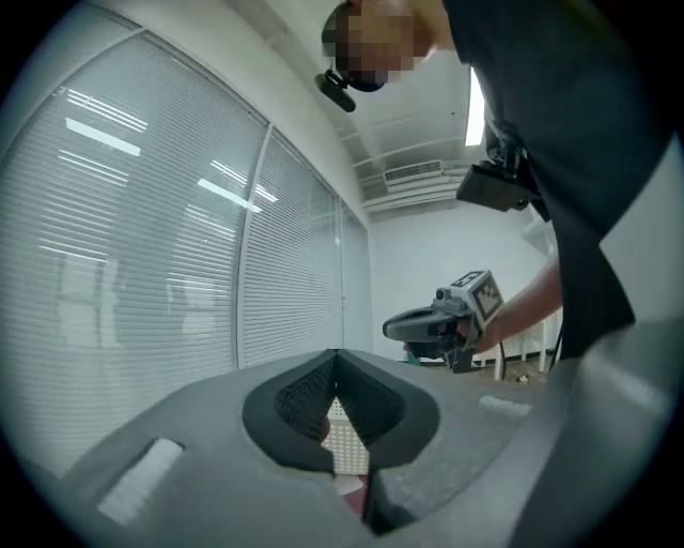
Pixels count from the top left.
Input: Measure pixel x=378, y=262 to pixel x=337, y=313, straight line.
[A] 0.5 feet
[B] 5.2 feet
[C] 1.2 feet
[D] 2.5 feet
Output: [B] 5.2 feet
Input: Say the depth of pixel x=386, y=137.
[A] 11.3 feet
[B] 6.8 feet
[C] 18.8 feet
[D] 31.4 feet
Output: [B] 6.8 feet
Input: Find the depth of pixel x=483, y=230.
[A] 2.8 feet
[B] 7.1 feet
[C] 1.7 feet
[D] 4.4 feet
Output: [B] 7.1 feet
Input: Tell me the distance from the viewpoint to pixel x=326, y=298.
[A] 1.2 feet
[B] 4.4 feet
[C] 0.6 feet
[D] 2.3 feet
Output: [B] 4.4 feet
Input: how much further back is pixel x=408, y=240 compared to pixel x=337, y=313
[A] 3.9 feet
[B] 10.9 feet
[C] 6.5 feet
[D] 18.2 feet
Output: [A] 3.9 feet
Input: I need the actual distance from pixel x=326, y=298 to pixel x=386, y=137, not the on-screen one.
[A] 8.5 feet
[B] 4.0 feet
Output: [A] 8.5 feet
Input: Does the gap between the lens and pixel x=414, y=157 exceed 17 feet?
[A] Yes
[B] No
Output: [B] No
